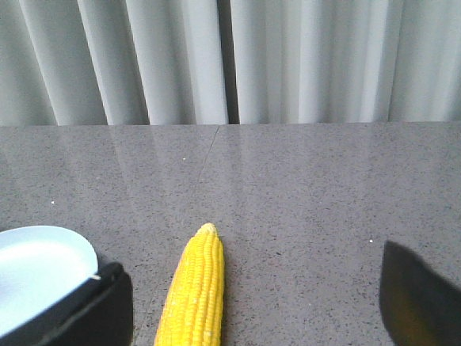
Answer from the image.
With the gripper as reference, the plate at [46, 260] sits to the left.
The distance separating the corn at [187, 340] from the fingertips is twenty-one centimetres.
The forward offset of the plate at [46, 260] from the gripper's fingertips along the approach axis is twenty-eight centimetres.
